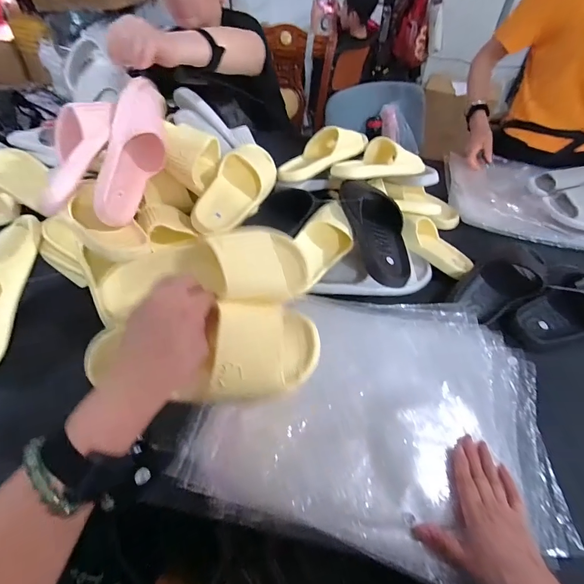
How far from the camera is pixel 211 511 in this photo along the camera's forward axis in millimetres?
421

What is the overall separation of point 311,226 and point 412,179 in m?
0.308

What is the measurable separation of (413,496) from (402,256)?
362 millimetres

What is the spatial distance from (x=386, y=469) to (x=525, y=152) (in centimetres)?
103.7

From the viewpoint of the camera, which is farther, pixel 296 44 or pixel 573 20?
pixel 296 44

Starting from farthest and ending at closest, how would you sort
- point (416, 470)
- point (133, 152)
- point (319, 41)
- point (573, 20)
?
1. point (319, 41)
2. point (573, 20)
3. point (133, 152)
4. point (416, 470)

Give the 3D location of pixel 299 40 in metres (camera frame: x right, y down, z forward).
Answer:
(0.032, -1.052, 1.372)

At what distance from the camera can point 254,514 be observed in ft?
1.348

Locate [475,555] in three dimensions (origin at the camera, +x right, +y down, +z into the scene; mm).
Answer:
(197, 281, 369)

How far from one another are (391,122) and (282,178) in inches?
40.80

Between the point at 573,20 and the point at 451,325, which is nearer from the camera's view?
the point at 451,325

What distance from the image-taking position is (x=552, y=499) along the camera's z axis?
1.396 feet

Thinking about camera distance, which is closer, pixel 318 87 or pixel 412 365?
pixel 412 365

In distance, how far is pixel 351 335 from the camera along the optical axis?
53.2 cm

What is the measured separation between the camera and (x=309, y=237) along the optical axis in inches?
25.13

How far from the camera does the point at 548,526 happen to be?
0.409 metres

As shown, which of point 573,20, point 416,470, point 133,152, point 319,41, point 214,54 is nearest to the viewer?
point 416,470

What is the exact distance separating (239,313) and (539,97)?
3.298ft

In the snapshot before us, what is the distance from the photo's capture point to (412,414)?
0.489m

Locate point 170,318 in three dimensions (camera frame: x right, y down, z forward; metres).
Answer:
(-0.116, 0.024, 0.327)

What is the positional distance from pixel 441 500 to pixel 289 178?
1.985ft

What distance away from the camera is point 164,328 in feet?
1.063

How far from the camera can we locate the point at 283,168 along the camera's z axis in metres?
0.710
